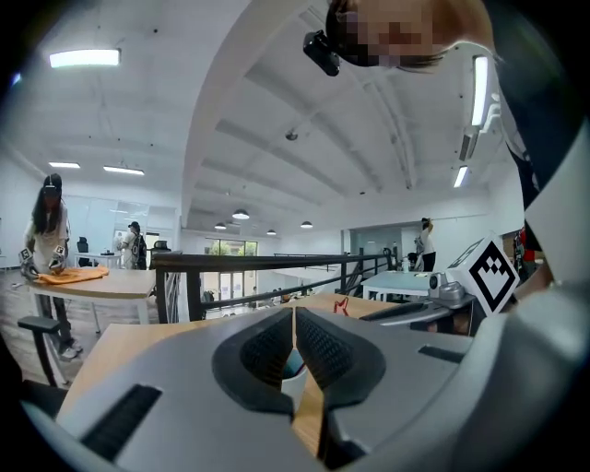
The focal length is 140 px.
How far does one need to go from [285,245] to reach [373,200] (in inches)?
211.93

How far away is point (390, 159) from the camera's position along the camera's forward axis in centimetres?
343.0

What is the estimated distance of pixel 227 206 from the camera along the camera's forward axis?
669.7 cm

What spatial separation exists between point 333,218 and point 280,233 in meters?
3.467

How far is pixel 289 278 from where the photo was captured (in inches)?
383.69

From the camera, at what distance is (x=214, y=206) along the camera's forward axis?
6.534 metres

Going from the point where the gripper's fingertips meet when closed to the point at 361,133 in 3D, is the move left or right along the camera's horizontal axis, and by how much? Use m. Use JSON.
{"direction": "right", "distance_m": 1.542}

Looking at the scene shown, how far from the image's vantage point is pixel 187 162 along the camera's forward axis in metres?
1.511

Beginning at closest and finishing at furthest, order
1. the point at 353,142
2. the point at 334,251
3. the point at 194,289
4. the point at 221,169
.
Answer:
the point at 194,289 → the point at 353,142 → the point at 221,169 → the point at 334,251

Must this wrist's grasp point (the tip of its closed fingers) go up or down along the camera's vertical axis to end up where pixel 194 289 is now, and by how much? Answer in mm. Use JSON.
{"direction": "down", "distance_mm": 197}

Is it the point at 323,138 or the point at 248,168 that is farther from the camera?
the point at 248,168

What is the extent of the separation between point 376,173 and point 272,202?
4789 millimetres

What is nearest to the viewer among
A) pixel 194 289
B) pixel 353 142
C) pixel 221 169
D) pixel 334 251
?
pixel 194 289

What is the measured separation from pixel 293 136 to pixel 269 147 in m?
1.638

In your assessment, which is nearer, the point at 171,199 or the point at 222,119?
the point at 222,119

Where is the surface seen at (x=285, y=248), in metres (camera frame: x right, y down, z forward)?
(-0.624, 0.707, 8.365)

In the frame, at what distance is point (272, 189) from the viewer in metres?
5.662

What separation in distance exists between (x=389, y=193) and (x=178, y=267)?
266.93 inches

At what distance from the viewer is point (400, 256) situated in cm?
522.5

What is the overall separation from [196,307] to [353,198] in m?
6.891

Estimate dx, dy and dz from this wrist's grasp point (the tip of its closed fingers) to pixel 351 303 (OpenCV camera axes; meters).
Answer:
(0.352, 0.378, 0.702)

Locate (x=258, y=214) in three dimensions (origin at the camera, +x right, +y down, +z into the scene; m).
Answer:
(-2.024, -1.229, 7.422)

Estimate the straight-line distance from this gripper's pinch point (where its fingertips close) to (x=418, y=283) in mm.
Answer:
1680

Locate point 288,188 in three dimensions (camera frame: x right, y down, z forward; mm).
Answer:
(-323, -2068, 5771)

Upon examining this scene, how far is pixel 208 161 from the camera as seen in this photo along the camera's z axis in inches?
143.81

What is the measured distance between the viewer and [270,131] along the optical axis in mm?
2824

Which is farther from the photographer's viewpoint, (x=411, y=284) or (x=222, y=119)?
(x=222, y=119)
